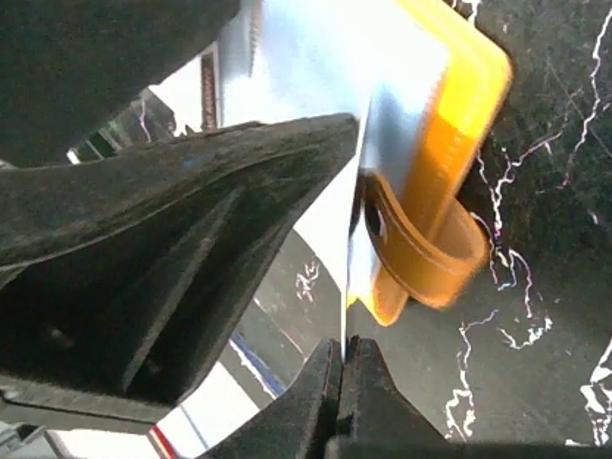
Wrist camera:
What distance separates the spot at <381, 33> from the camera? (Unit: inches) Approx. 5.6 in
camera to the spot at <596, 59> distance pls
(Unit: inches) Approx. 4.2 in
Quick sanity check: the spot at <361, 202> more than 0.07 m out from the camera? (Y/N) Y
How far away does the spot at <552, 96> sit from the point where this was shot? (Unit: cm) Approx. 11.7 cm
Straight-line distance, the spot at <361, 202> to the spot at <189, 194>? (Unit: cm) Approx. 6.1 cm
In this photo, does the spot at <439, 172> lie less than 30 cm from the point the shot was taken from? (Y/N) Y
